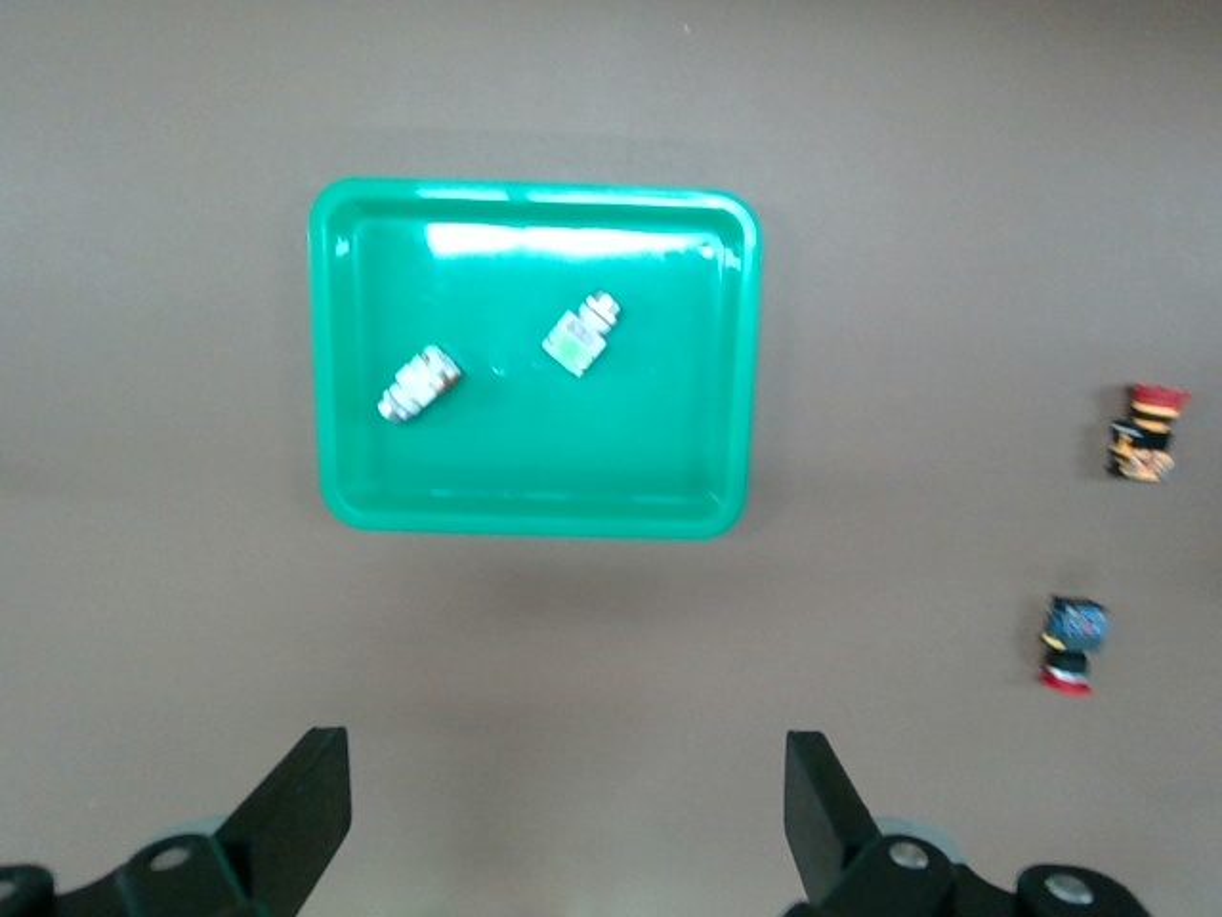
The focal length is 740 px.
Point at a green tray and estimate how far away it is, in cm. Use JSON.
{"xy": [631, 449], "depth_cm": 60.0}
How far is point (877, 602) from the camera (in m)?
0.63
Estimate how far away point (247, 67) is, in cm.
54.0
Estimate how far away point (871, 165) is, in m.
0.56
